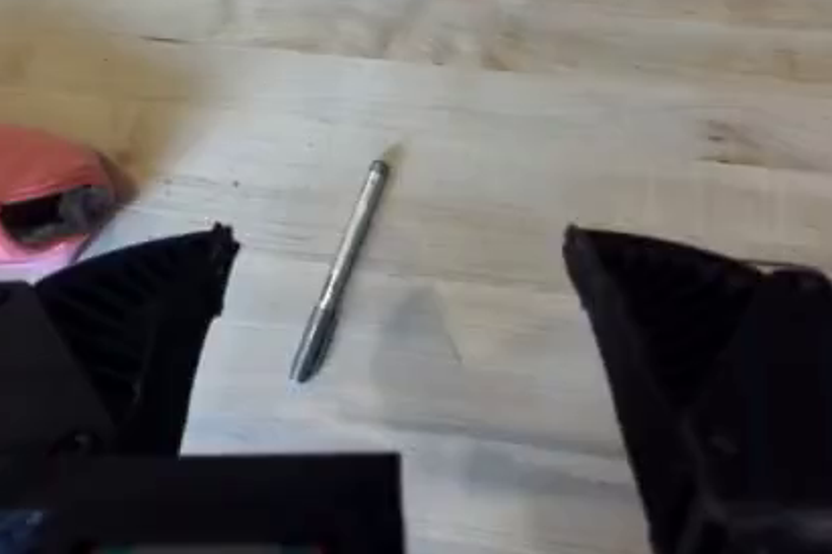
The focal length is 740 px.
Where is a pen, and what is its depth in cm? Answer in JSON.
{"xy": [341, 266], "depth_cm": 45.1}
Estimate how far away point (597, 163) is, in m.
0.458
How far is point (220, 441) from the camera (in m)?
0.445
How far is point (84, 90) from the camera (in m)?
0.501
